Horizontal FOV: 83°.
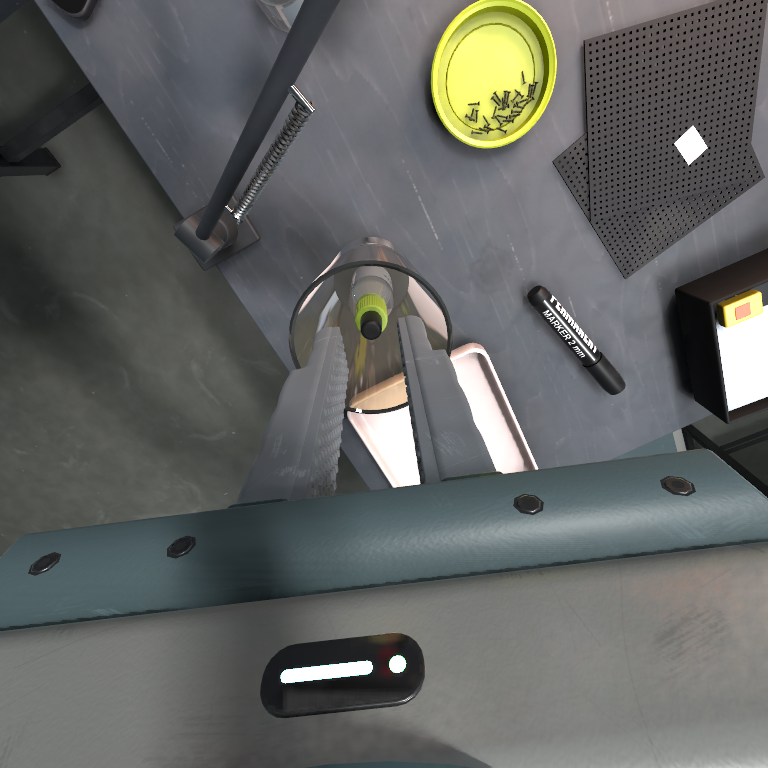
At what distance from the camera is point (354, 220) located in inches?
12.16

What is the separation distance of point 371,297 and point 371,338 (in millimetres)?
34

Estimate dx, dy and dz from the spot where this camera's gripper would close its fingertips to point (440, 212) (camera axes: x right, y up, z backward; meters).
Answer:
(0.046, 0.103, -0.101)

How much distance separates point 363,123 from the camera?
0.926ft

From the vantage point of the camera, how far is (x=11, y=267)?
1.043 metres

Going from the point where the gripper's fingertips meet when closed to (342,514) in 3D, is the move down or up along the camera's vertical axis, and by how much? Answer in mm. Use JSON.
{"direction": "down", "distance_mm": 41}

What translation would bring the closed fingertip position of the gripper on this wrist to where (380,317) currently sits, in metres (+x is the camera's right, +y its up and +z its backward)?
(0.004, 0.017, -0.025)

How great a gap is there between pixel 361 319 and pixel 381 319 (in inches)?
0.43

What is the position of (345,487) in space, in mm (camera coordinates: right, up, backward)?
(-121, -326, -1371)

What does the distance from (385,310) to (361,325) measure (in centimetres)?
2.6

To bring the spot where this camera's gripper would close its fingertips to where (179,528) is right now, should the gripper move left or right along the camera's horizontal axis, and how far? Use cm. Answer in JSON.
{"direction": "left", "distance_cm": 3.1}

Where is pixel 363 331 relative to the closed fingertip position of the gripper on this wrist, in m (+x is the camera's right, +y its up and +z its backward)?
(-0.005, 0.008, -0.015)

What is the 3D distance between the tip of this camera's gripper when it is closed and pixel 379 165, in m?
0.155

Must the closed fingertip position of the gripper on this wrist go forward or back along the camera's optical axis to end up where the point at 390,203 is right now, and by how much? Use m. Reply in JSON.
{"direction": "forward", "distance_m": 0.097}

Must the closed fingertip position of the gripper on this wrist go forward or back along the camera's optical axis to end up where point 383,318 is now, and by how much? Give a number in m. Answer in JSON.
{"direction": "forward", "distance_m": 0.029}

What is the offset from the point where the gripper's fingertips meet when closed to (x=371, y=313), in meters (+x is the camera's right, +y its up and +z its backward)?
(-0.001, 0.019, -0.023)

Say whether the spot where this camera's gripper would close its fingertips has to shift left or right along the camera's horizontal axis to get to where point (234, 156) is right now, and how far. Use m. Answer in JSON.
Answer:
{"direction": "left", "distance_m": 0.058}

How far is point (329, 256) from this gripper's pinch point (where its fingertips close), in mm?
140

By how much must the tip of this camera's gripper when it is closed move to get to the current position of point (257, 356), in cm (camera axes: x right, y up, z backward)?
(-33.3, 5.5, -95.5)

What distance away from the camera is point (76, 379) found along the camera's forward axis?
3.871 feet
